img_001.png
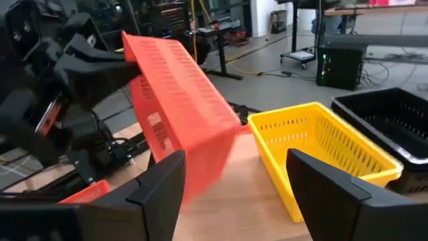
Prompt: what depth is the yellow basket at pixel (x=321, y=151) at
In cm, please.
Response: approximately 31.7 cm

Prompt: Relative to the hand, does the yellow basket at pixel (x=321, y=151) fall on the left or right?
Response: right

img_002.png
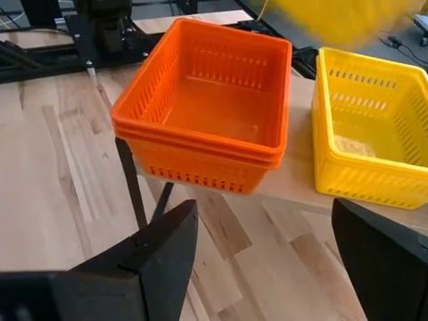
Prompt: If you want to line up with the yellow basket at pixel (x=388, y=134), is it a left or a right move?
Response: right

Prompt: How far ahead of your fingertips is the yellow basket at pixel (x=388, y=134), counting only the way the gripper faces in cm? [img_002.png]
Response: approximately 20.7 cm

